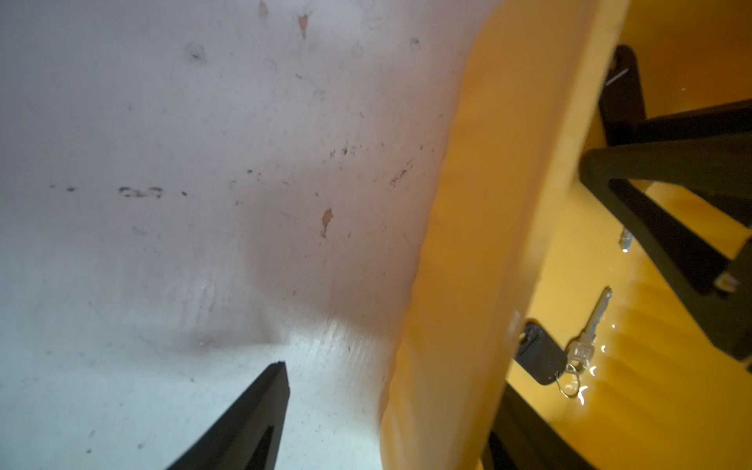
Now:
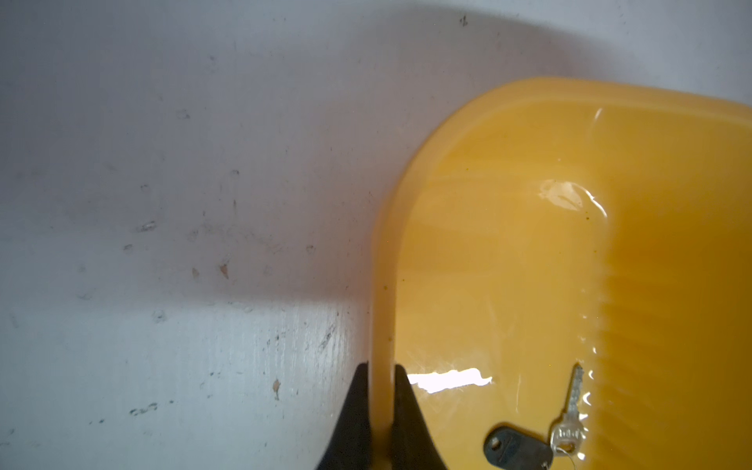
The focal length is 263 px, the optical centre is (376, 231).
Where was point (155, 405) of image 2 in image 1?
[159, 192]
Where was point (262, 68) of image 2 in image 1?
out of view
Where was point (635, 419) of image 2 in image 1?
[678, 345]
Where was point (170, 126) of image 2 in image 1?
out of view
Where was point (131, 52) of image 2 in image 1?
out of view
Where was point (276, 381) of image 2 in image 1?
[329, 210]
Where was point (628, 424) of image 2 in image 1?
[668, 351]
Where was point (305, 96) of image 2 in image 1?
out of view
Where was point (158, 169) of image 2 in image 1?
out of view
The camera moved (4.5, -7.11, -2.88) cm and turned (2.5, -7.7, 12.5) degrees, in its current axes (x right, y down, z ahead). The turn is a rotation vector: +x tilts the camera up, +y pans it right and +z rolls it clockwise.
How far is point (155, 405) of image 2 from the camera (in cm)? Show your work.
Match in image 1: (159, 192)
Lens distortion: small, but non-square pixels can throw off triangulation
Estimated depth: about 12.4 cm
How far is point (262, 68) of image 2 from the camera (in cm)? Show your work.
Match in image 1: out of view, so can't triangulate
Estimated depth: about 11.2 cm
